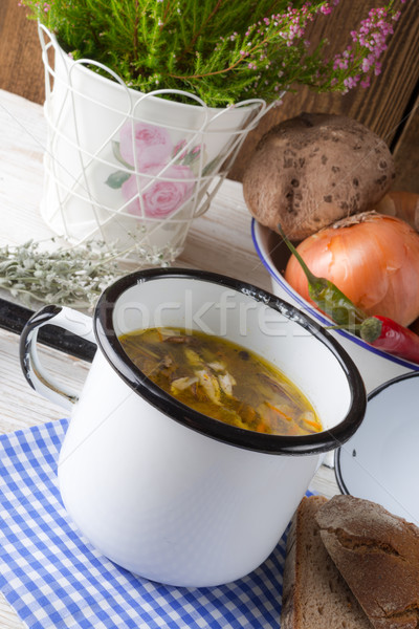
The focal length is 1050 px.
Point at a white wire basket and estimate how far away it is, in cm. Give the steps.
Pixel: (131, 158)
Opposite edges: (45, 114), (213, 196)
Apparent size = sqrt((213 - 45)^2 + (196 - 114)^2) = 187 px
Physical size: about 9.1 cm
Distance = focal length * physical size / apparent size = 1050 * 9.1 / 187 = 51.1 cm
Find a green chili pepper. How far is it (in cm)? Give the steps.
Pixel: (328, 295)
Opposite edges: (278, 225), (355, 325)
Apparent size = sqrt((355 - 278)^2 + (325 - 225)^2) = 126 px
Physical size: about 5.5 cm
Distance = focal length * physical size / apparent size = 1050 * 5.5 / 126 = 45.8 cm
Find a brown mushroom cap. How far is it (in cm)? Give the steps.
Pixel: (315, 173)
Opposite edges: (244, 196), (389, 150)
Apparent size = sqrt((389 - 244)^2 + (196 - 150)^2) = 152 px
Physical size: about 7.6 cm
Distance = focal length * physical size / apparent size = 1050 * 7.6 / 152 = 52.5 cm
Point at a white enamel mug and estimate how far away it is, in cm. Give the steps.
Pixel: (181, 452)
Opposite edges: (153, 578), (225, 279)
Apparent size = sqrt((225 - 153)^2 + (578 - 279)^2) = 308 px
Physical size: about 10.2 cm
Distance = focal length * physical size / apparent size = 1050 * 10.2 / 308 = 34.8 cm
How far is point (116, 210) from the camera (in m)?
0.52
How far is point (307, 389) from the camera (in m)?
0.39
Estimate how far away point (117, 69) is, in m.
0.49
